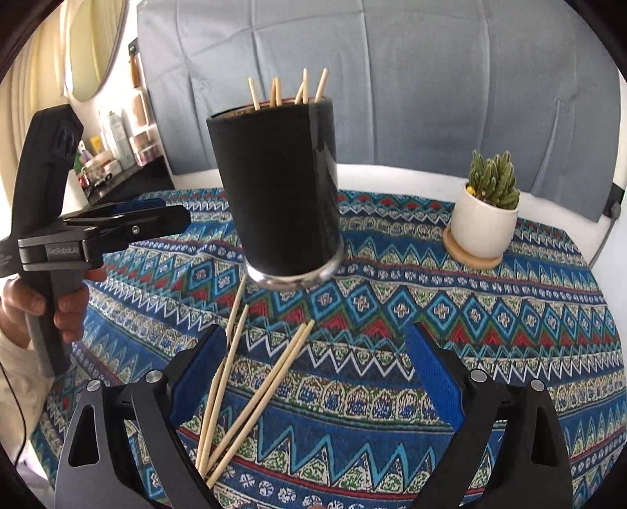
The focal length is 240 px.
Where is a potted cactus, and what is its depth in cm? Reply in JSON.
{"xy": [484, 218], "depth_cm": 19.4}
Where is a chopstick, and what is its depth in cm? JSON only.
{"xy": [294, 352], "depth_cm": 18.1}
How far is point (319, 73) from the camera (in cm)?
33.2
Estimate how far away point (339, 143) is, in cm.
42.3
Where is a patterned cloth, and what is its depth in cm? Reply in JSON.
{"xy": [351, 432], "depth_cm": 13.2}
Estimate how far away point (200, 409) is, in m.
0.147
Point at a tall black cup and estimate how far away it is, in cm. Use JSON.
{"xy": [275, 156], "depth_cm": 15.6}
